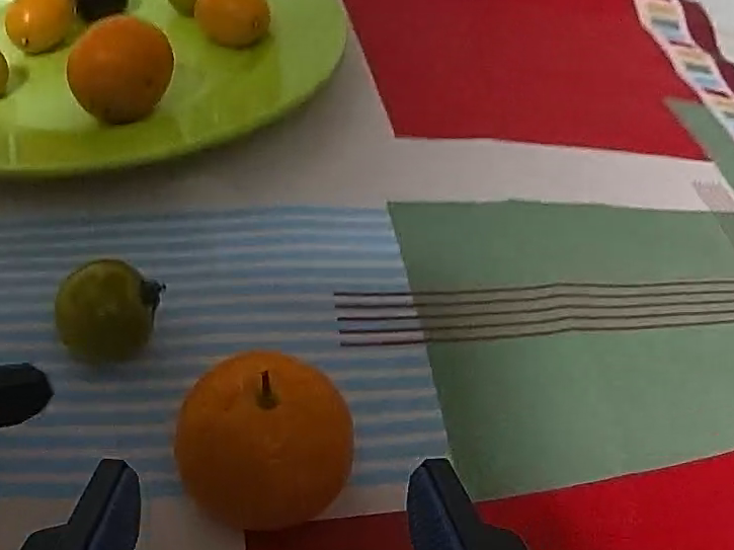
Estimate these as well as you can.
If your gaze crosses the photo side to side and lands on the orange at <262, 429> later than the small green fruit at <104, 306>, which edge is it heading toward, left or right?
right
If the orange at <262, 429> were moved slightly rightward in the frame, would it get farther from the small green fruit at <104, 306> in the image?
yes
